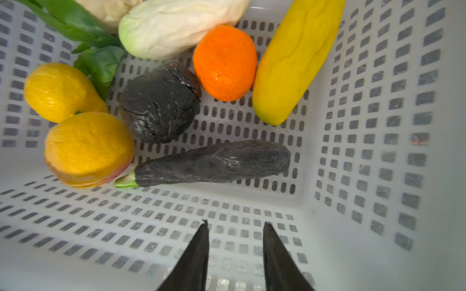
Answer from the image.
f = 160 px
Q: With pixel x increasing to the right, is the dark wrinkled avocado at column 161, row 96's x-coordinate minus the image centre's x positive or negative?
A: negative
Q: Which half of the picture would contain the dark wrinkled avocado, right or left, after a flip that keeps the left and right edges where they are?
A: left
